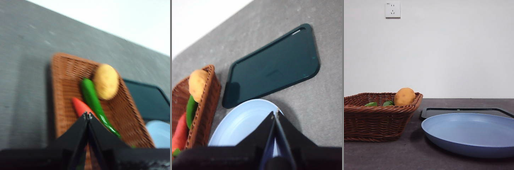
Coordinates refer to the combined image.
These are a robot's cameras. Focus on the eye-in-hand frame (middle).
the move, not forward, that aims the claw at the carrot seen at (178, 136)?
[1] 23.9 centimetres to the right / 19.0 centimetres down
[2] 23.9 centimetres to the left / 19.0 centimetres down
[3] 23.9 centimetres to the left / 19.0 centimetres up
[4] 23.9 centimetres to the right / 19.0 centimetres up
2
Could you tell me how far to the left or right the dark tray seen at (272, 69) is from the fingers (centimeters)?
0.7 centimetres to the left
How far forward along the gripper's axis does the carrot seen at (178, 136) sit relative to the gripper's fingertips?
[1] 15.6 centimetres
[2] 21.9 centimetres
[3] 43.5 centimetres
[4] 30.9 centimetres
2
Distance from the jaw tips to the dark tray seen at (272, 69) along the approach axis?
[1] 6.4 centimetres
[2] 25.7 centimetres
[3] 12.8 centimetres
[4] 51.7 centimetres
2
